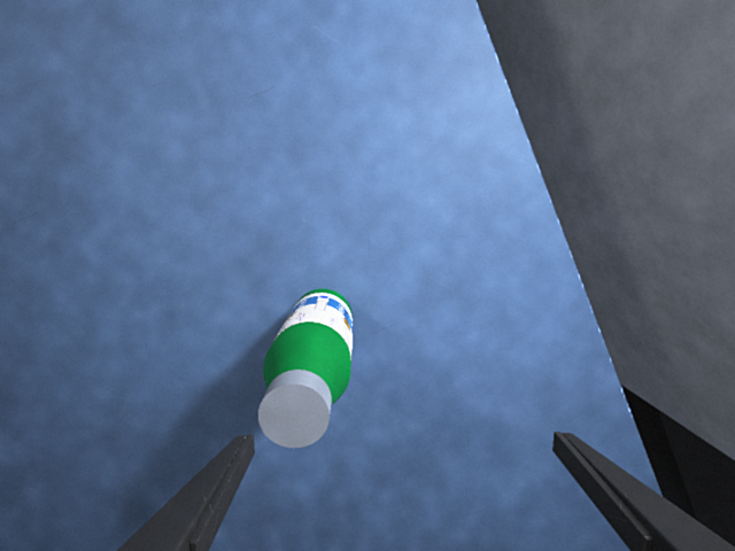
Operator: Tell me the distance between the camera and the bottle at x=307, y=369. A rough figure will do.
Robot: 16 cm or so.
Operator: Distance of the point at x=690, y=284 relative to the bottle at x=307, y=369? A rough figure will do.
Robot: Approximately 71 cm.
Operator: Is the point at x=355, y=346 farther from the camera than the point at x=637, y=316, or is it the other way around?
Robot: The point at x=637, y=316 is the farther one.
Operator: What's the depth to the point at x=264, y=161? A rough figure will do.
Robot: The camera is 26 cm from the point at x=264, y=161.
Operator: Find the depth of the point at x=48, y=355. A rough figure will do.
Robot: Approximately 28 cm.
